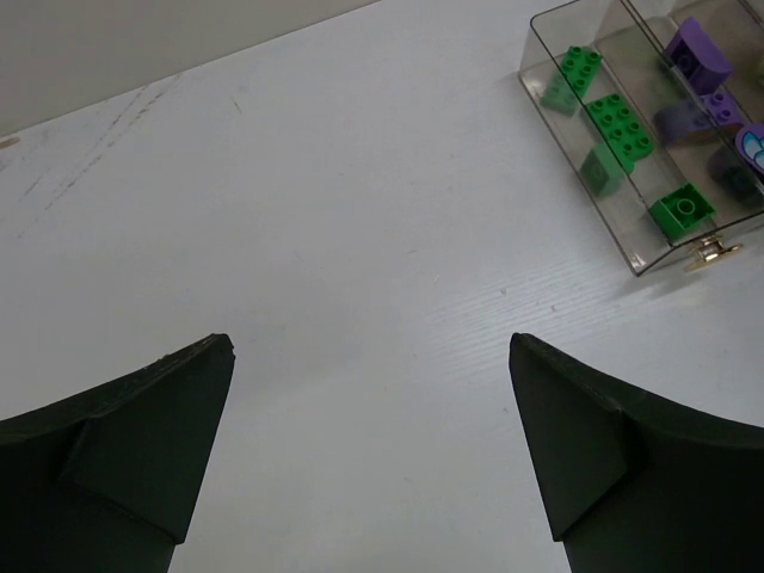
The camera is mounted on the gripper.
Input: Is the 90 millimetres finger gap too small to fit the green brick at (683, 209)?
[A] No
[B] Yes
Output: [A]
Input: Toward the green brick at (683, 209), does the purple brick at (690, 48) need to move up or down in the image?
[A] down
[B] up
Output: [A]
